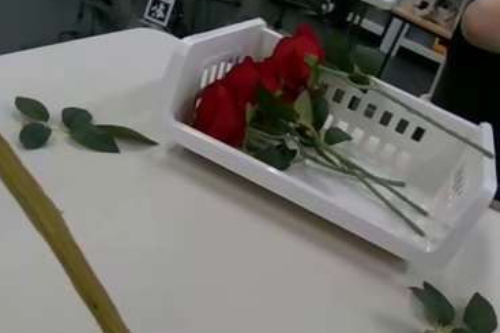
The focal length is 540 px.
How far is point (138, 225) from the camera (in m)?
0.496
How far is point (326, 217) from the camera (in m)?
0.579
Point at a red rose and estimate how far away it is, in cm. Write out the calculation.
Pixel: (217, 109)
Edge pixels: (198, 103), (246, 119)
Size in pixels = √((246 − 198)² + (119 − 103)²) = 51 px
Actual size ≈ 5.9 cm
Distance from the camera = focal length × actual size / size in pixels = 540 × 5.9 / 51 = 62.5 cm
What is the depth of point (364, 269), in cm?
56.0
